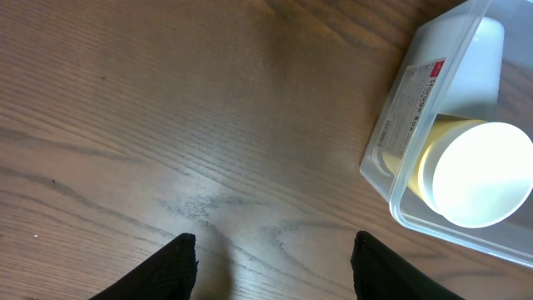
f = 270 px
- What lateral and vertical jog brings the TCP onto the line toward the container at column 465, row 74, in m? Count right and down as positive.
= +0.152, -0.034
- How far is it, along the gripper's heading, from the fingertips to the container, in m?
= 0.141
